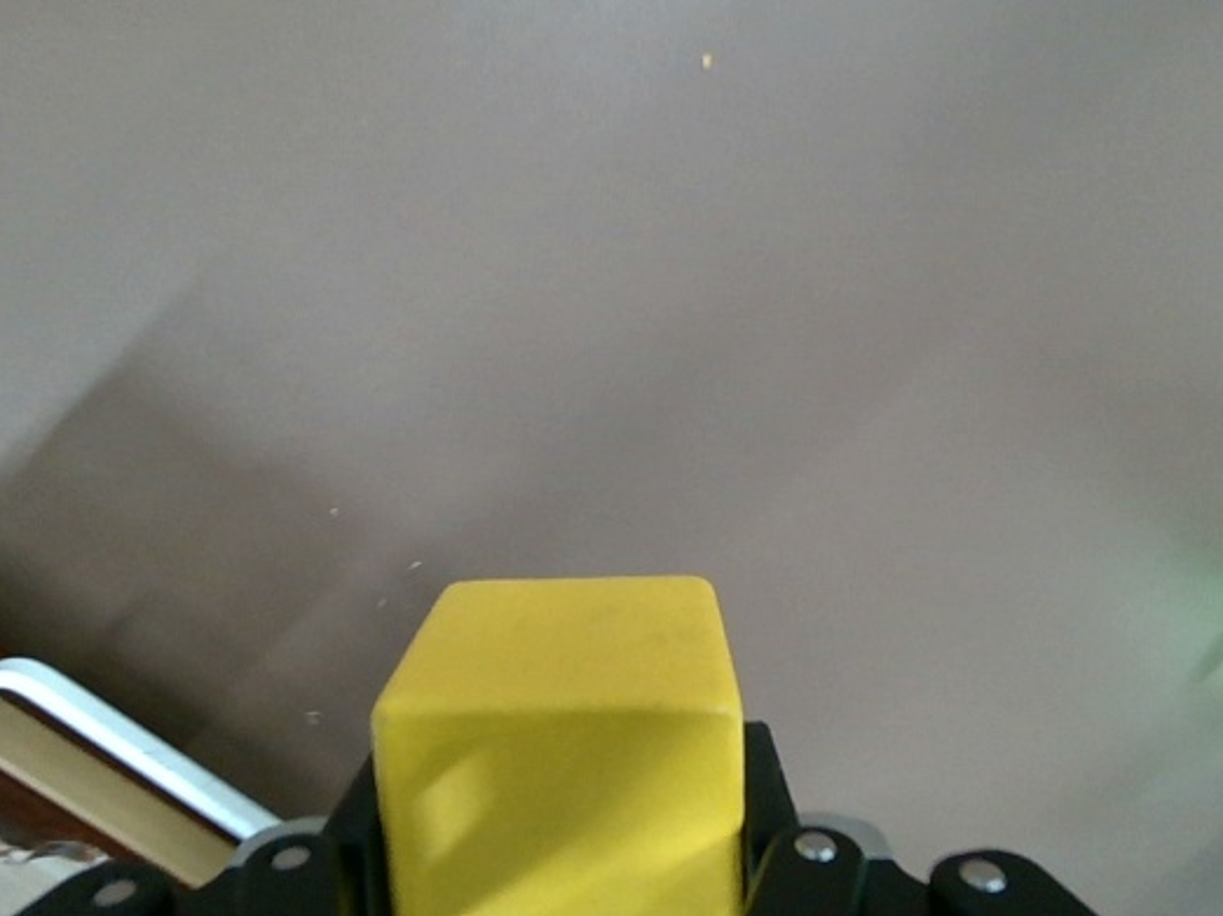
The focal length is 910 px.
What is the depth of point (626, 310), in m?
0.49
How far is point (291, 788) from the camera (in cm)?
56.4
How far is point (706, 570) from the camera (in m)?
0.54
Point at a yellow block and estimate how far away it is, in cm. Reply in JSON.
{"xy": [561, 748], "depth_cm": 12.4}
